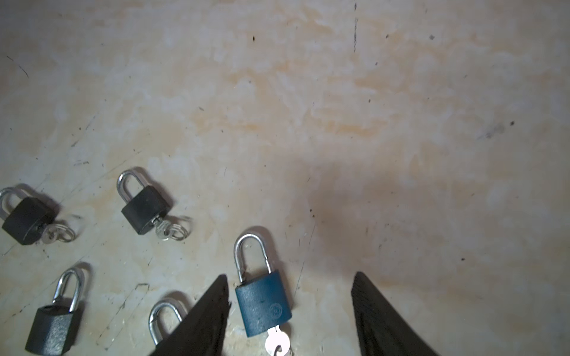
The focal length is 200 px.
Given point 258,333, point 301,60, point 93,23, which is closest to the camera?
point 258,333

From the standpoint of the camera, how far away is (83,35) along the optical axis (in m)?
0.237

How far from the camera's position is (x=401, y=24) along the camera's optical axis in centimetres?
22.2

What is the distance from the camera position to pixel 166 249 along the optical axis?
18.1 cm

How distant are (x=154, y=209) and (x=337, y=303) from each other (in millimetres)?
175

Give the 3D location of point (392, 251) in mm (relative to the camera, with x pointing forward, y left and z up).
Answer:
(173, -90, -63)

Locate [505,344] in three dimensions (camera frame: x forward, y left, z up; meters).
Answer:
(0.155, -0.169, -0.125)

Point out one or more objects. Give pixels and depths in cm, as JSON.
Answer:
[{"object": "silver key", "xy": [277, 342], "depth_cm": 16.2}]

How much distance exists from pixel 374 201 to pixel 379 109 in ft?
0.286

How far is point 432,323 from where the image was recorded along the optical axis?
16.0 centimetres

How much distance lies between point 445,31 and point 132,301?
39.7 cm

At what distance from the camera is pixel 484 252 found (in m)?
0.169

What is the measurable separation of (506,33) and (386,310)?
1.016ft

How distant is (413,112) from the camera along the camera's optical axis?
19.9 centimetres

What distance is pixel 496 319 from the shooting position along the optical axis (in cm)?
15.9

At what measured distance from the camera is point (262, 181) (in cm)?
19.0

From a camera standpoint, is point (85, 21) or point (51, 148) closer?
point (51, 148)

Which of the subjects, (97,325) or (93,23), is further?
(93,23)
